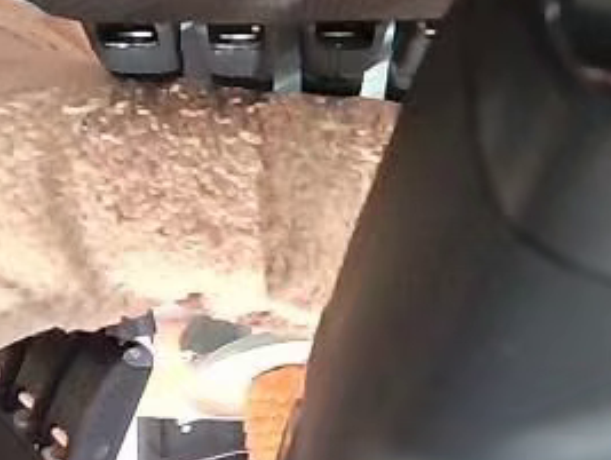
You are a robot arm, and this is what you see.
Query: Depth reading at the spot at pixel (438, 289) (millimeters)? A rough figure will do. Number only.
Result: 68
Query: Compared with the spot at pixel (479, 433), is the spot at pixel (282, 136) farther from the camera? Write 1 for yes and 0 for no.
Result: 1
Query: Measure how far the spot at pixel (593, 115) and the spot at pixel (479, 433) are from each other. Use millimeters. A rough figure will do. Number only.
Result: 35
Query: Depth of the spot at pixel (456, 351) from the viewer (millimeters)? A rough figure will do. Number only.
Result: 68
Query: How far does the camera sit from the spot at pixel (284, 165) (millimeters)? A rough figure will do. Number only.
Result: 118
